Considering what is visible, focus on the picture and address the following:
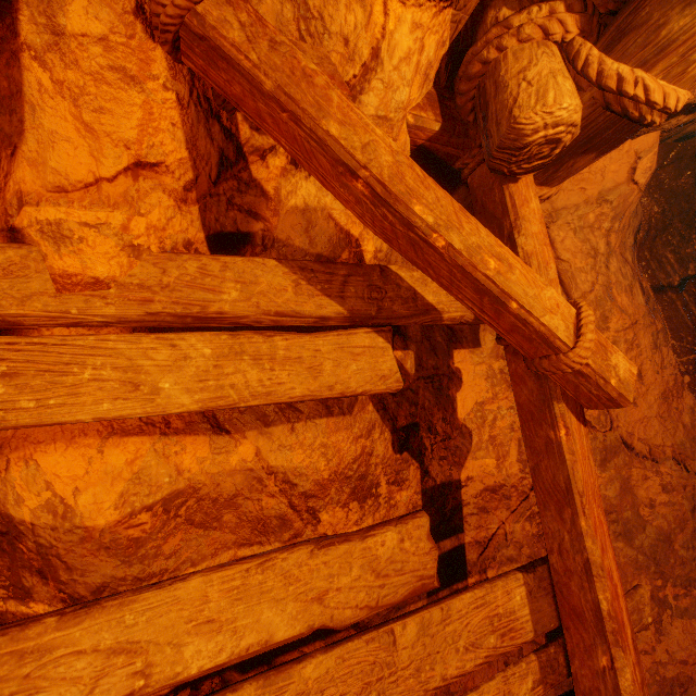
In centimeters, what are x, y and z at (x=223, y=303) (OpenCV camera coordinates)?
(-41, -15, 116)

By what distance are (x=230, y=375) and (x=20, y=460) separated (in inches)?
26.2

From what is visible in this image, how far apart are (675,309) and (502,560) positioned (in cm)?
241

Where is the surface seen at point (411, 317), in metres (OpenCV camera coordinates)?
(0.27, -0.13, 1.46)

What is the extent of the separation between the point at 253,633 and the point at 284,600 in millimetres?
107

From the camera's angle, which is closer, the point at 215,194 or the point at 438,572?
the point at 215,194

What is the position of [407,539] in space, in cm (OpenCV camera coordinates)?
(21, 67, 122)

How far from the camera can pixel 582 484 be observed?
1239 mm

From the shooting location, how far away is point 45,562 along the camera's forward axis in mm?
1080

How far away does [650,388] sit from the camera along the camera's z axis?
2.52 meters

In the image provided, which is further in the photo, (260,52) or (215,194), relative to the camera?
(215,194)

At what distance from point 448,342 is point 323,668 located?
1.54 metres

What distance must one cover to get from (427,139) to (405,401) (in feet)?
4.01

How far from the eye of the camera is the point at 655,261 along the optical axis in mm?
2820

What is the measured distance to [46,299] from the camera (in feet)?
3.17

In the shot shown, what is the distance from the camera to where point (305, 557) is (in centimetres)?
108

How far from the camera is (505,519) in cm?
204

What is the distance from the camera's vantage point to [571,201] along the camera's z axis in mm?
2340

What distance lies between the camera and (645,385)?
2504 millimetres

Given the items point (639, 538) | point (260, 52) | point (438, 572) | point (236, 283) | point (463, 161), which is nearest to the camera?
point (260, 52)

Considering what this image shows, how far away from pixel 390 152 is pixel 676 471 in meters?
2.95

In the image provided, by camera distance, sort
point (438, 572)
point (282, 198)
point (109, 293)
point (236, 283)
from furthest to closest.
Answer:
point (438, 572), point (282, 198), point (236, 283), point (109, 293)

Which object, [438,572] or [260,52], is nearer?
[260,52]
